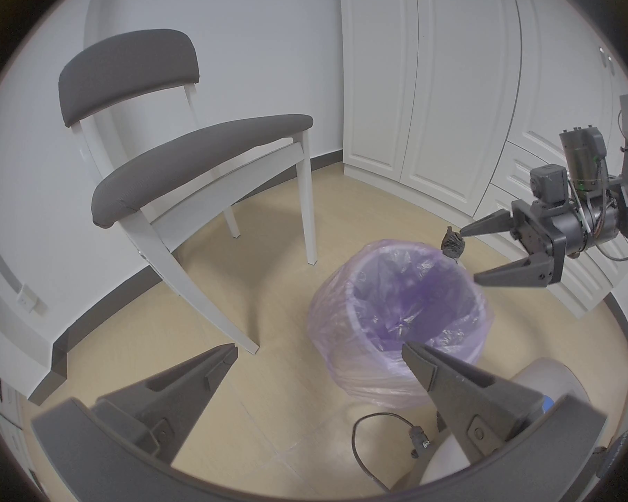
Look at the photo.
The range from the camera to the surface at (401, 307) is 0.349 metres.
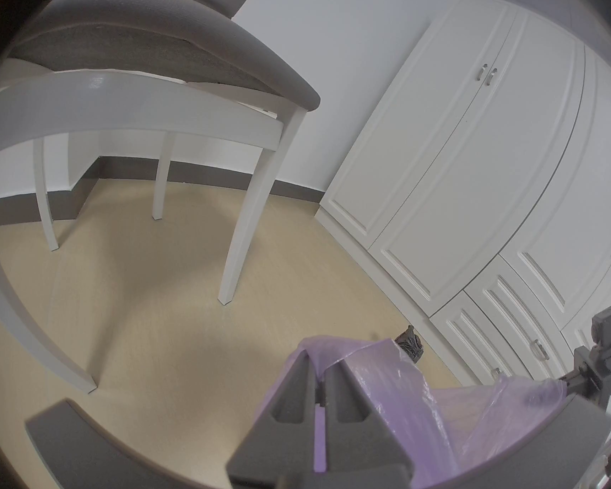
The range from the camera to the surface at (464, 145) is 0.494 metres.
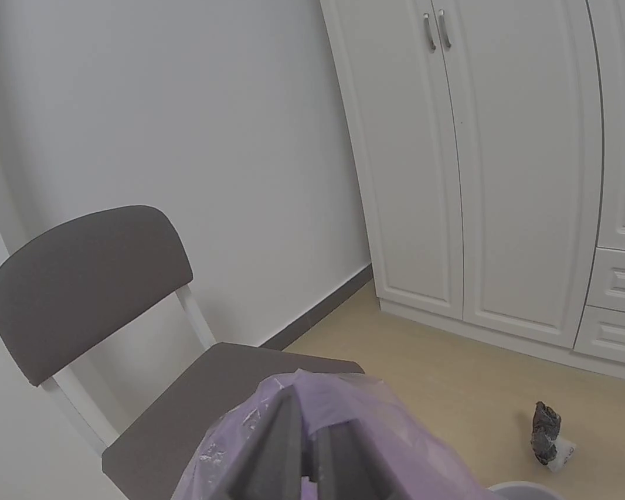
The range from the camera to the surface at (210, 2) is 0.807 metres.
